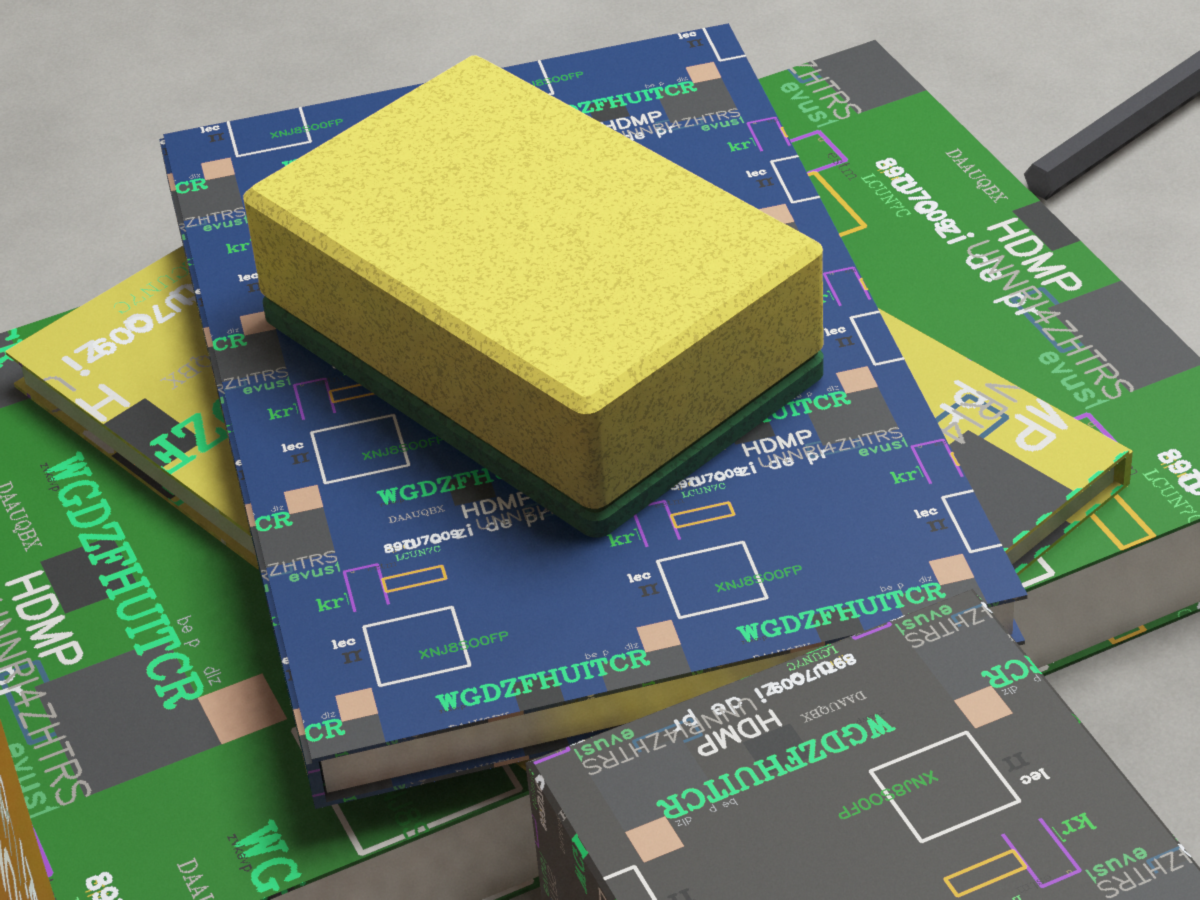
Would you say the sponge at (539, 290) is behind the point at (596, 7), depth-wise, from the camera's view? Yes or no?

no

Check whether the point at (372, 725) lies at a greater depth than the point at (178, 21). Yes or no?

no

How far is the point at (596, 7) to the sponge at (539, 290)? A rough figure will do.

221 millimeters

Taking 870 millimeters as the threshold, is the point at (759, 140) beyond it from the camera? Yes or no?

no

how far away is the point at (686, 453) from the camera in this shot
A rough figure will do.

498 millimeters

